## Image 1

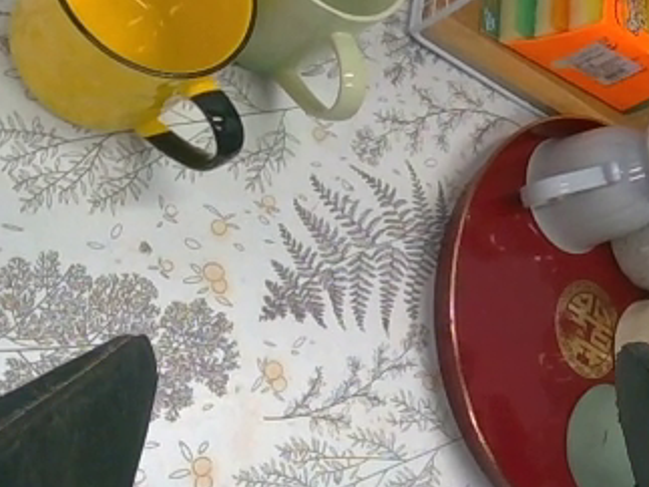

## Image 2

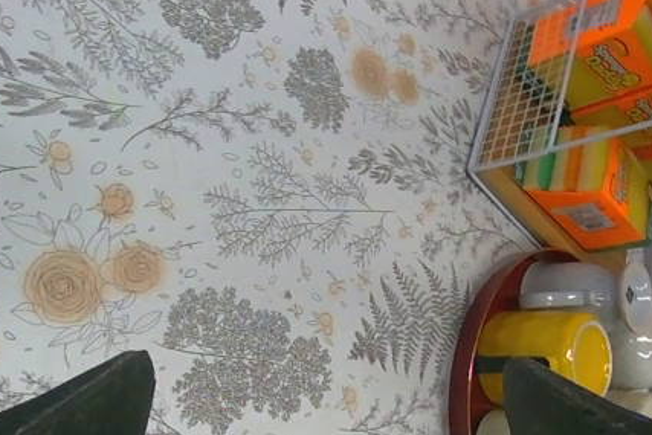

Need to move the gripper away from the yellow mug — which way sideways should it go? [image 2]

left

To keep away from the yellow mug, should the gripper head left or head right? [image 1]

right

